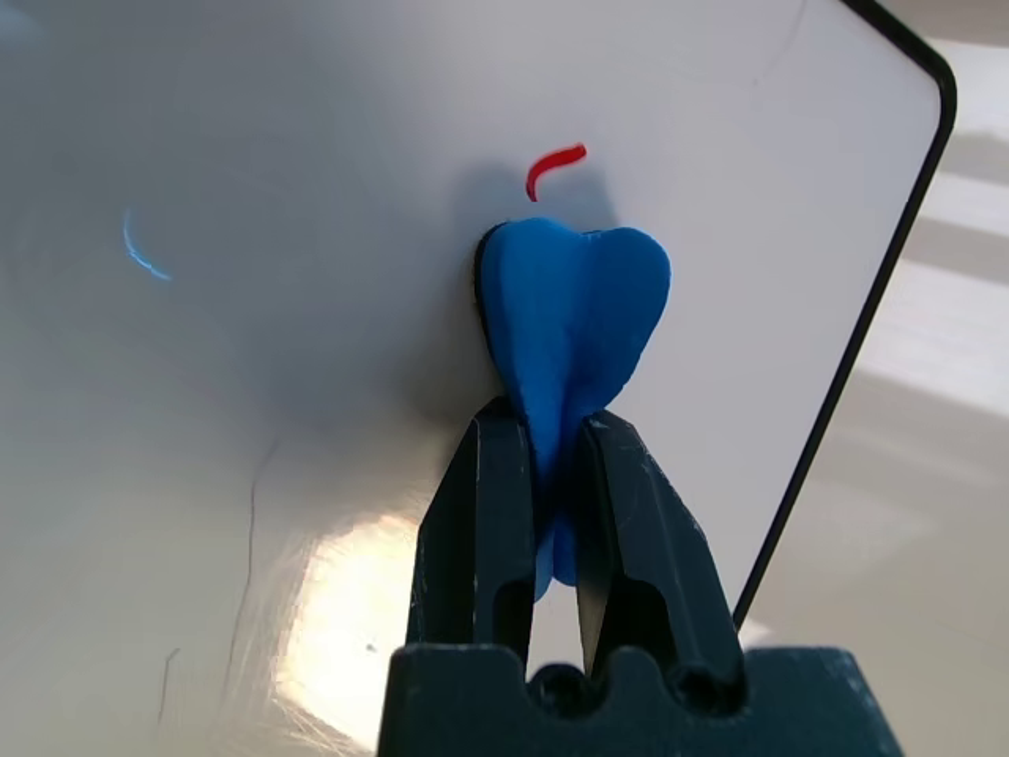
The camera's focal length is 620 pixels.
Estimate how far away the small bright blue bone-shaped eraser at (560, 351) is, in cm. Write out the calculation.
True size ≈ 3.1 cm
Endpoints: (496, 366), (653, 331)
Size in the image = √((653 − 496)² + (366 − 331)²) = 161 px
Distance from the camera = focal length × true size / size in the image = 620 × 3.1 / 161 = 11.9 cm
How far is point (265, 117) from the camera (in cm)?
10.5
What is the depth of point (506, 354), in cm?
11.4
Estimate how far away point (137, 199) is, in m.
0.101
